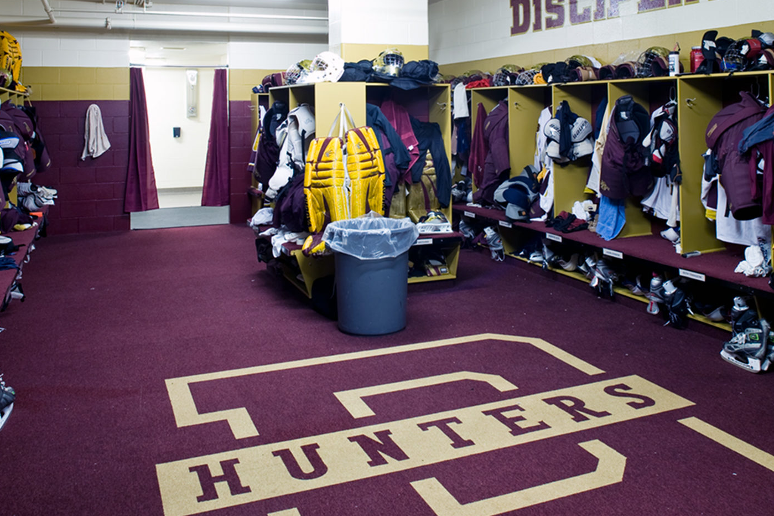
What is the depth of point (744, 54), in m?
4.559
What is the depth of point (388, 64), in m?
5.922
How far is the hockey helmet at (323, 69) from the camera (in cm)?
564.5
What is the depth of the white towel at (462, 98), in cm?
772.3
